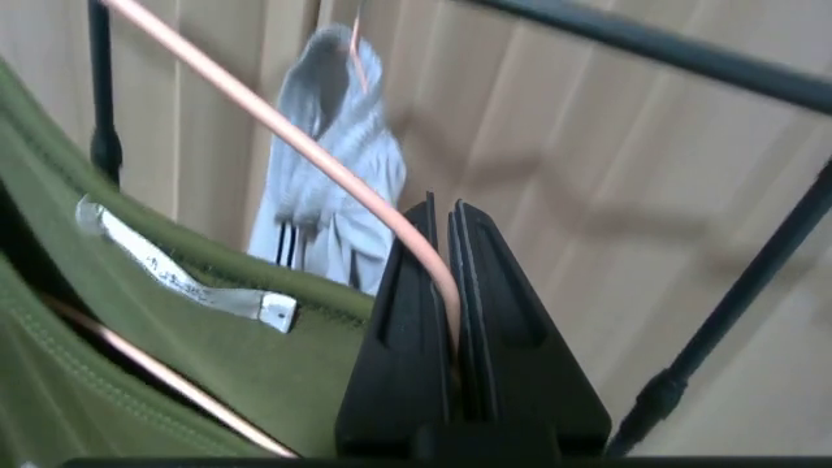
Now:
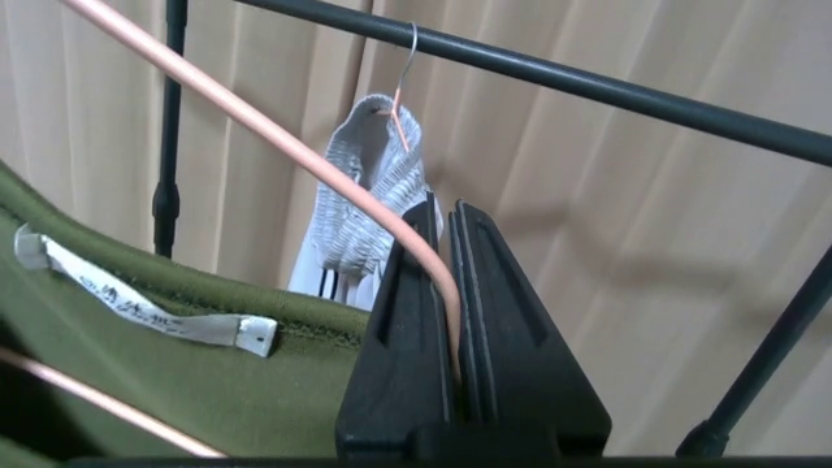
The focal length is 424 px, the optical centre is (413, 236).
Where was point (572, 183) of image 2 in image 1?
[547, 131]
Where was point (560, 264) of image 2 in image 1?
[533, 215]
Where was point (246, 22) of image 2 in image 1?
out of view
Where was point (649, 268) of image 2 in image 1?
[621, 218]
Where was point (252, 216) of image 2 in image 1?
[211, 167]
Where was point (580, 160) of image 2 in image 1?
[555, 106]
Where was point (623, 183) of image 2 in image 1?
[599, 131]
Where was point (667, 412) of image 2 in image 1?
[632, 358]
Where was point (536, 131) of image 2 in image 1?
[510, 74]
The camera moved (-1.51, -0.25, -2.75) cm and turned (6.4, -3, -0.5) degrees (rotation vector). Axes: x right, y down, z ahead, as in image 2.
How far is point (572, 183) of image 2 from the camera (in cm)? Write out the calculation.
Match in image 1: (547, 131)
Lens distortion: small
Corrected for the turn = (547, 131) rotated by (-6.4, 3, 0.5) degrees = (569, 180)
Disparity in x = 569 - 572 = -3 px, too small to triangulate
Estimated depth ~ 67.4 cm
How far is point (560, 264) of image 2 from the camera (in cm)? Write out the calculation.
Match in image 1: (533, 215)
Lens distortion: small
Corrected for the turn = (533, 215) rotated by (-6.4, 3, 0.5) degrees = (557, 264)
Disparity in x = 557 - 560 = -3 px, too small to triangulate
Estimated depth ~ 73.1 cm
